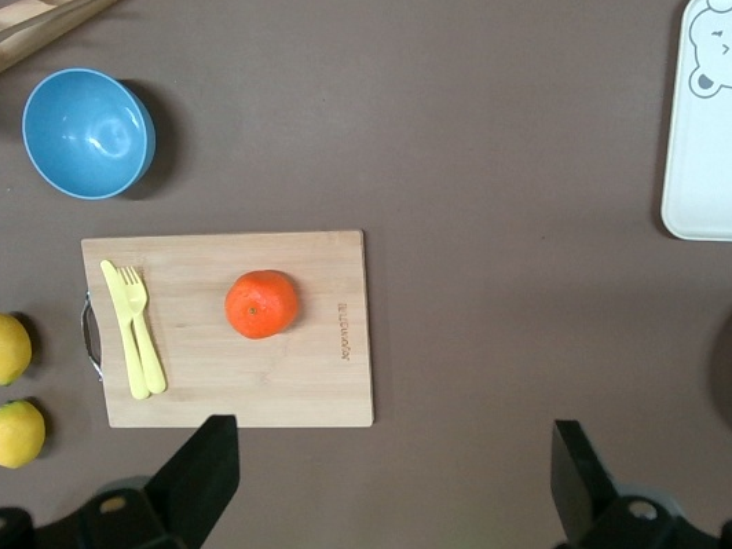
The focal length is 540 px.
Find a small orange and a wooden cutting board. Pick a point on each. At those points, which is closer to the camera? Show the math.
Small orange: pixel (262, 304), depth ~ 55.8 cm
Wooden cutting board: pixel (304, 376), depth ~ 63.4 cm
Compare the depths: 55.8 < 63.4
Answer: small orange
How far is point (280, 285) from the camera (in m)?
0.578
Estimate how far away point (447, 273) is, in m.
0.618
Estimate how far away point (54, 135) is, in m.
0.574
